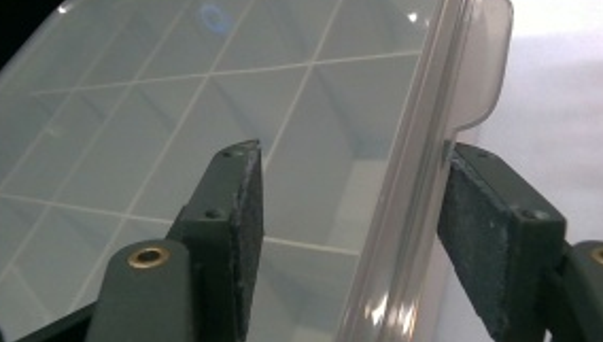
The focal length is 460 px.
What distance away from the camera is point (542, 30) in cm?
21.8

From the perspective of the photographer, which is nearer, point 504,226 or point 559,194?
point 504,226

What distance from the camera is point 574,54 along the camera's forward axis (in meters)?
0.202

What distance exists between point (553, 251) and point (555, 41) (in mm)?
178

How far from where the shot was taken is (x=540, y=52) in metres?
0.212

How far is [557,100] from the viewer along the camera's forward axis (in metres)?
0.193

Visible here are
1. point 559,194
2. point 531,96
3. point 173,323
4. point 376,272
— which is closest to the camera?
point 173,323

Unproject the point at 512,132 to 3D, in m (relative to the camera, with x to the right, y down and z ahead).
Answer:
(0.091, -0.016, 0.195)

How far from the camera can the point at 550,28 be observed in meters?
0.217

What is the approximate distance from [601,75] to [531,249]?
6.29 inches

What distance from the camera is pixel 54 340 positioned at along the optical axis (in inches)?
2.51

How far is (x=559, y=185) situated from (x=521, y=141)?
0.027 metres

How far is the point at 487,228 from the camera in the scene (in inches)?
3.06

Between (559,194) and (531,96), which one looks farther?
(531,96)

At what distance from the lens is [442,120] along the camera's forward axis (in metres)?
0.095

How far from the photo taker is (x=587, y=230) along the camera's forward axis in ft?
0.520

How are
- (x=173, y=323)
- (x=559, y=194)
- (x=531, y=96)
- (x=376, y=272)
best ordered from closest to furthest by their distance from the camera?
1. (x=173, y=323)
2. (x=376, y=272)
3. (x=559, y=194)
4. (x=531, y=96)

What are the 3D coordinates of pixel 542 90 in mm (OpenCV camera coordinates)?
(107, -36, 199)

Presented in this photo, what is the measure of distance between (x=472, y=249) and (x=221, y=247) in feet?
0.147

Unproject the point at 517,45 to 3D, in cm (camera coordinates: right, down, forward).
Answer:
(10.6, -6.2, 22.1)

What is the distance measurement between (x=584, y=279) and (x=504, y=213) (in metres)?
0.014
